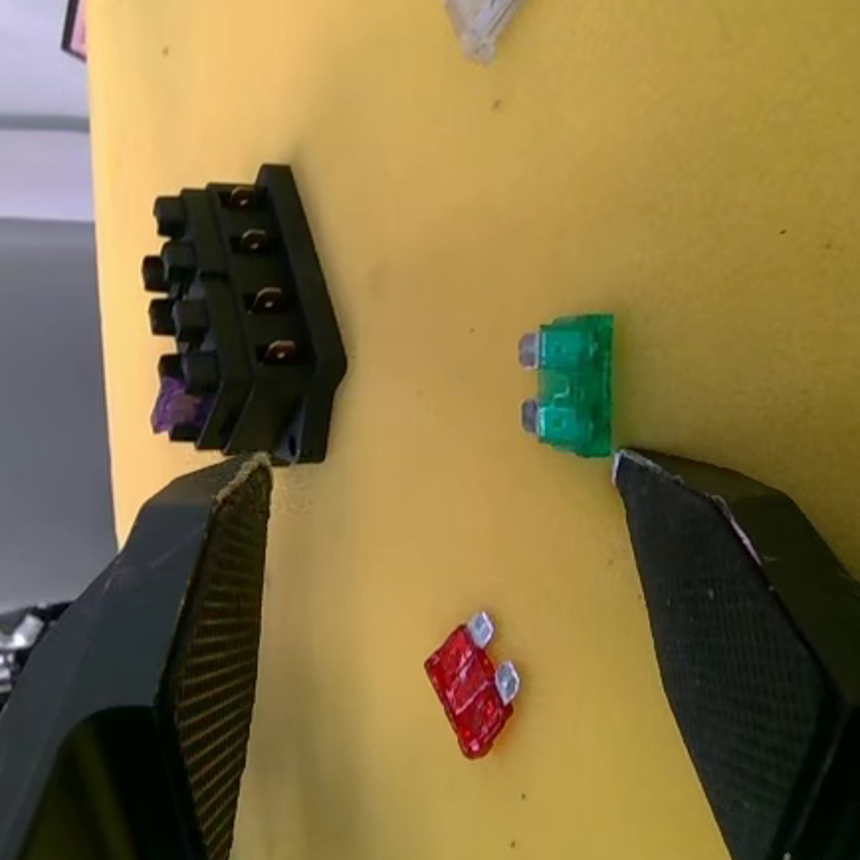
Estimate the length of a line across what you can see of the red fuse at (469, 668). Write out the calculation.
Actual size ~ 1.8 cm
Edge pixels: (453, 633), (499, 732)
Size in pixels = sqrt((499 - 453)**2 + (732 - 633)**2) = 109 px
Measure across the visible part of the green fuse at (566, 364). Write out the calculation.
Actual size ~ 1.8 cm
Edge pixels: (566, 318), (566, 448)
Size in pixels = 448 - 318 = 130 px
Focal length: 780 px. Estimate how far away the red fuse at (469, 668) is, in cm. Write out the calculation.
Distance = focal length * actual size / size in pixels = 780 * 1.8 / 109 = 12.9 cm
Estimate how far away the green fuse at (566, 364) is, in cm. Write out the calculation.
Distance = focal length * actual size / size in pixels = 780 * 1.8 / 130 = 10.8 cm
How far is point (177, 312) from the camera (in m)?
0.180
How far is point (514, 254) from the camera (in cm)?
12.1
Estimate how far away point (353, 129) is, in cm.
17.3
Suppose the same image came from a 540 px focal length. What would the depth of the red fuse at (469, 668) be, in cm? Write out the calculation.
Distance = focal length * actual size / size in pixels = 540 * 1.8 / 109 = 8.9 cm
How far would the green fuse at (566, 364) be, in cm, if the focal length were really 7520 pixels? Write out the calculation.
Distance = focal length * actual size / size in pixels = 7520 * 1.8 / 130 = 104.1 cm
